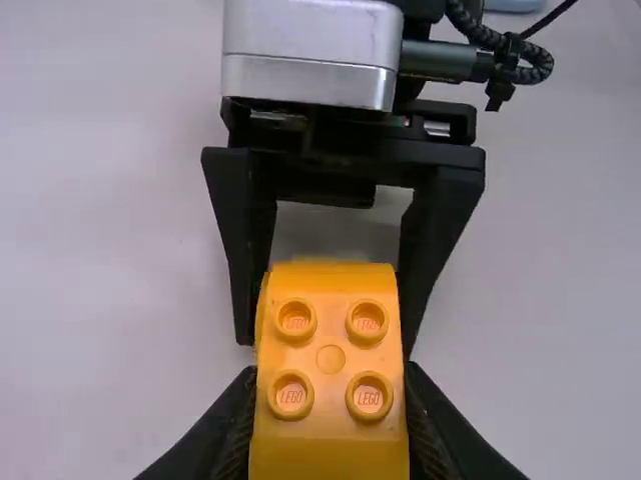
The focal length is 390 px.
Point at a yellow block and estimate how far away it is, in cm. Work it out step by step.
Pixel: (331, 344)
Opposite edges: (257, 370), (403, 370)
Size in the image = 403 − 257 = 146 px
True size ≈ 3.2 cm
Depth = focal length × true size ÷ size in the image = 390 × 3.2 ÷ 146 = 8.5 cm
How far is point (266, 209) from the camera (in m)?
0.177
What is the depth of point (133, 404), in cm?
16.2
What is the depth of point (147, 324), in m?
0.184
